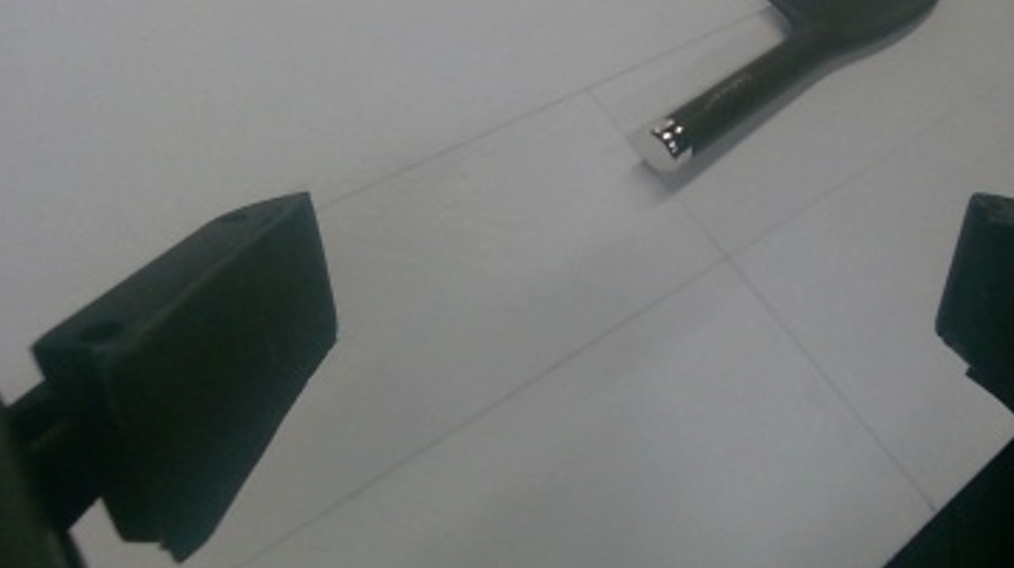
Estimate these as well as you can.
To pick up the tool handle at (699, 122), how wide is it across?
~0.018 m

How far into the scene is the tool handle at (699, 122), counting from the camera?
~0.231 m

